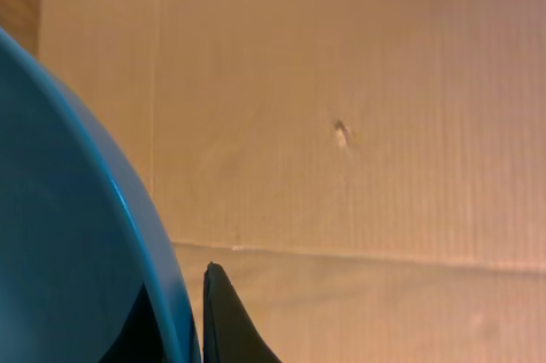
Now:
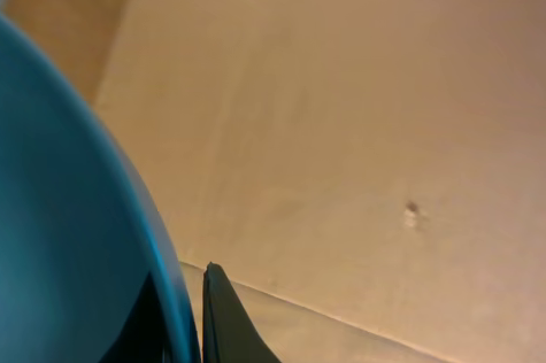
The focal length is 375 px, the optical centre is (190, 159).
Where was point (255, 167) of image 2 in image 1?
[192, 133]
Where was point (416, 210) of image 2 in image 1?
[344, 128]
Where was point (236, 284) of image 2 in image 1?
[203, 247]
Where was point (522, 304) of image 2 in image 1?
[458, 186]
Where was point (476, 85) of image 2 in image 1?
out of view
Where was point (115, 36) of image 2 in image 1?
[38, 51]
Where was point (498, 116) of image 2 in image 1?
[392, 16]
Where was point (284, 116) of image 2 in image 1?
[204, 77]
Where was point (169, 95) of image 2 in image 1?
[100, 91]
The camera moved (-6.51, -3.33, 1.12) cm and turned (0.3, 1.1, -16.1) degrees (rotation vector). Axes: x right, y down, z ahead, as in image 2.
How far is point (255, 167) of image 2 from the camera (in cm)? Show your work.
Same point in image 1: (192, 133)
Lens distortion: small
Corrected for the turn = (192, 133) rotated by (-0.3, -1.1, 16.1) degrees = (192, 136)
Disparity in x = 192 - 255 = -63 px
Pixels from centre = 192 - 190 = 2 px
Depth = (focal length · move right - pixels from centre · move ahead) / disparity = (375 · (-6.51) - 2 · 1.12) / (-63) = (-2441.25 - 2.24) / (-63) = -2443.49 / (-63) = 38.8 cm
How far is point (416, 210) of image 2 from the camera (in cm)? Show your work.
Same point in image 1: (344, 128)
Lens distortion: small
Corrected for the turn = (344, 128) rotated by (-0.3, -1.1, 16.1) degrees = (338, 173)
Disparity in x = 338 - 416 = -78 px
Pixels from centre = 338 - 190 = 148 px
Depth = (focal length · move right - pixels from centre · move ahead) / disparity = (375 · (-6.51) - 148 · 1.12) / (-78) = (-2441.25 - 165.76) / (-78) = -2607.01 / (-78) = 33.4 cm
